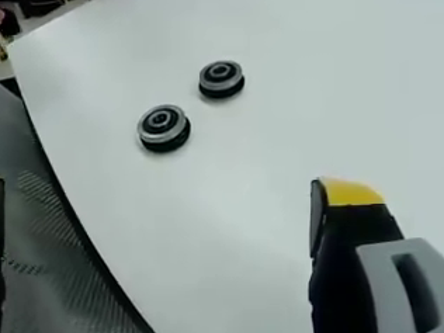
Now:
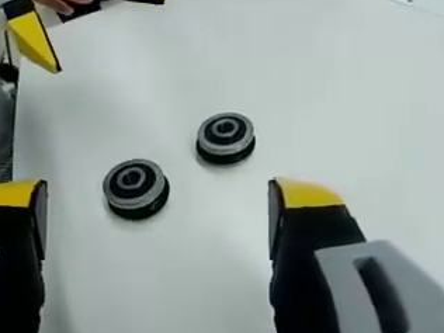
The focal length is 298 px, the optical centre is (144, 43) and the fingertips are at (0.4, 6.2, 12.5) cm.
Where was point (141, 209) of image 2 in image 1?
[170, 142]
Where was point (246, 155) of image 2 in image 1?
[239, 89]
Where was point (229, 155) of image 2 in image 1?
[225, 89]
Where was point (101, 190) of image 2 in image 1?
[135, 130]
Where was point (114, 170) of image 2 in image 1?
[145, 114]
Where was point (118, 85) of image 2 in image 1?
[114, 60]
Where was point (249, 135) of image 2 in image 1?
[239, 74]
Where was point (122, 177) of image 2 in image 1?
[152, 119]
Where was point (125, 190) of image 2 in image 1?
[155, 128]
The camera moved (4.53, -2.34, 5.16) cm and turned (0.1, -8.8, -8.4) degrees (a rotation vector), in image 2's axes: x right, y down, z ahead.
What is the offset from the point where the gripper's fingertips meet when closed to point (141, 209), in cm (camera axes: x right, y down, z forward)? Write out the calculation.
Same point in image 1: (170, 142)
Lens distortion: large, but it mostly cancels out here
Corrected for the turn = (170, 142) rotated by (-0.1, 8.8, 8.4) degrees = (202, 151)
Disparity in x = 202 - 141 = 61 px
Pixels from centre = 202 - 144 = 58 px
Depth = (focal length × move right - pixels from centre × move ahead) / disparity = (298 × 4.53 - 58 × 5.16) / 61 = (1349.94 - 299.28) / 61 = 1050.66 / 61 = 17.2 cm
Right of the camera ≈ -0.2 cm
Down from the camera ≈ 10.8 cm
Offset = (right, down, depth) - fingertips = (-0.2, 10.8, 17.2) - (0.4, 6.2, 12.5) = (-0.6, 4.6, 4.7) cm
Between the fingers? no
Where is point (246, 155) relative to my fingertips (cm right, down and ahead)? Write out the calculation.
Same point in image 1: (239, 89)
Lens distortion: too large to triangulate
Depth by eye ≈ 19.3 cm
Right of the camera ≈ 7.2 cm
Down from the camera ≈ 8.0 cm
Offset = (right, down, depth) - fingertips = (7.2, 8.0, 19.3) - (0.4, 6.2, 12.5) = (6.8, 1.8, 6.8) cm
Between the fingers? no
